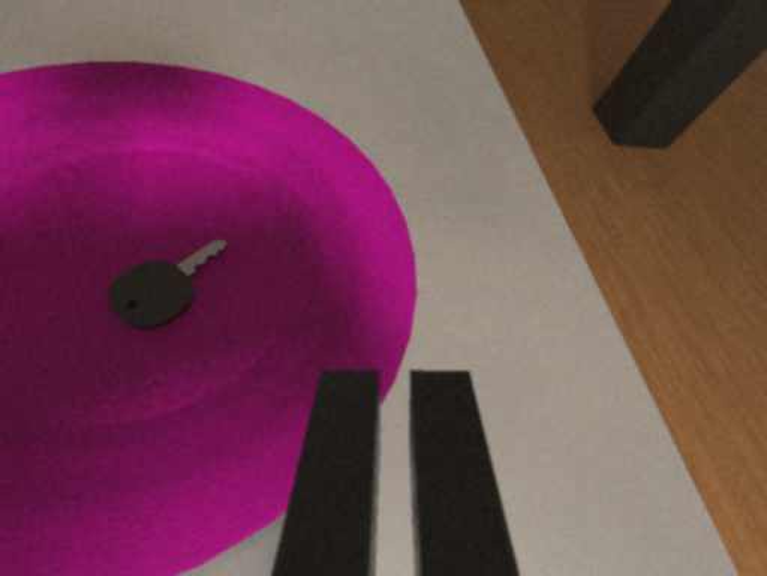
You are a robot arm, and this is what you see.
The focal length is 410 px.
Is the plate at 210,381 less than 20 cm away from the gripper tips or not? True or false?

true

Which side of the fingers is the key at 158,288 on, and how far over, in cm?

8.6 cm left or so.

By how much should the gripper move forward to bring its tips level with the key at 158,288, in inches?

About 2.7 in along the axis.

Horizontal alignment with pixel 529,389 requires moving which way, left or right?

Right for pixel 529,389.

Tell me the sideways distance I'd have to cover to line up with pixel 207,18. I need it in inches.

That's 4.6 in left.

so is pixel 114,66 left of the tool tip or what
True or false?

true

